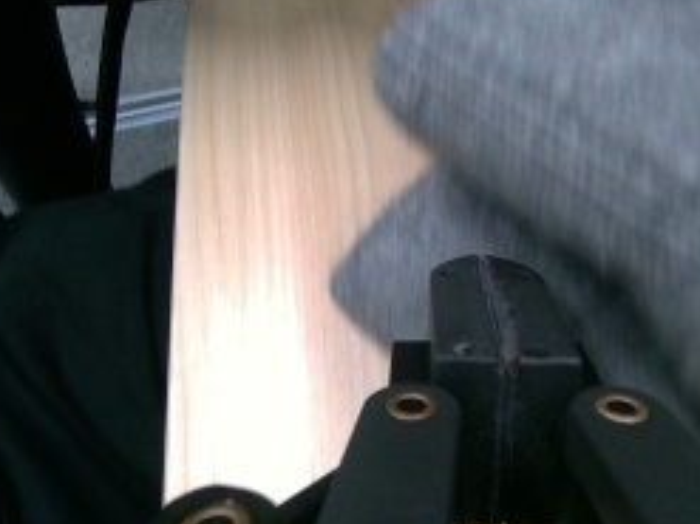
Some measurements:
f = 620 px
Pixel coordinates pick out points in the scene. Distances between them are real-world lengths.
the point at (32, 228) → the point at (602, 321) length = 26 centimeters.
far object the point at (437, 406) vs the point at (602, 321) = The point at (602, 321).
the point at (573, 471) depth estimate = 6 centimeters.
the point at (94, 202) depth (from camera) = 29 centimeters.
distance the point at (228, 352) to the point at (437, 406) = 10 centimeters.
